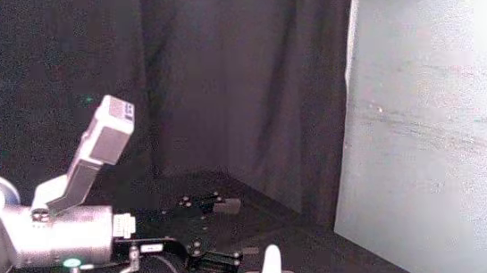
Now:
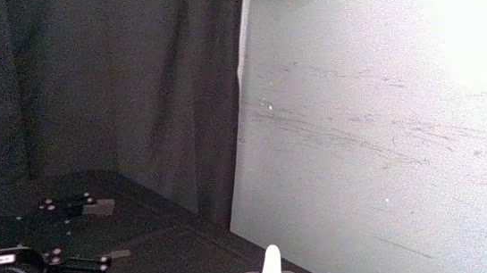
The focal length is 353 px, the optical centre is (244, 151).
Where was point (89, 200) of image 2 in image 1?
[219, 199]
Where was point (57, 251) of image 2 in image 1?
[197, 244]
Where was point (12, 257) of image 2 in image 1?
[160, 246]
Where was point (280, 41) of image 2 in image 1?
[392, 40]
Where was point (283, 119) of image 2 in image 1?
[395, 121]
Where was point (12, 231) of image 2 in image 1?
[159, 223]
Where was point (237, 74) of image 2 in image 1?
[344, 77]
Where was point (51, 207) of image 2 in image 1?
[188, 204]
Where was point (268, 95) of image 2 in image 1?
[378, 97]
